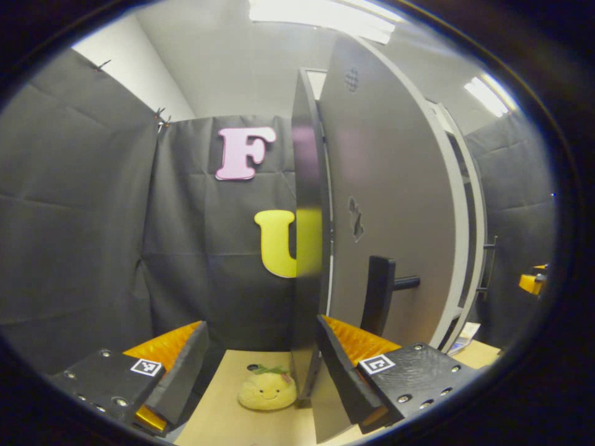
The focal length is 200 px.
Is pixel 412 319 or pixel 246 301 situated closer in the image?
pixel 412 319

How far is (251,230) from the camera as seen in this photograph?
2.692 feet

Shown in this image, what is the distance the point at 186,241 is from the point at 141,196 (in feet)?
1.074

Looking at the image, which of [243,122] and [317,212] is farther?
[243,122]

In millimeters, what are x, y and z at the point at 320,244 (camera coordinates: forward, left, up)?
(343, -41, -43)

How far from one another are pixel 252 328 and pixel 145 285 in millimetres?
532

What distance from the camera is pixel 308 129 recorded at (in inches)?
15.56

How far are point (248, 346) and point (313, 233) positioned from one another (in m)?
0.788

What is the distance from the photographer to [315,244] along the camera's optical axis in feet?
1.236

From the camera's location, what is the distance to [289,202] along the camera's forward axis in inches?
34.42

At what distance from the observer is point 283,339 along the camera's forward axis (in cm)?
79.9

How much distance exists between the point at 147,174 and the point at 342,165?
896 millimetres

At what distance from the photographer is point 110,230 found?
18.91 inches

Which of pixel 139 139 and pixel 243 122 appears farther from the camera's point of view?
pixel 243 122

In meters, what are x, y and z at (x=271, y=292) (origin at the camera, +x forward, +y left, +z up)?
(0.803, 0.102, -0.343)

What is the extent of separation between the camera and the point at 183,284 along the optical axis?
690 mm

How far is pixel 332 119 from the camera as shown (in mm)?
306
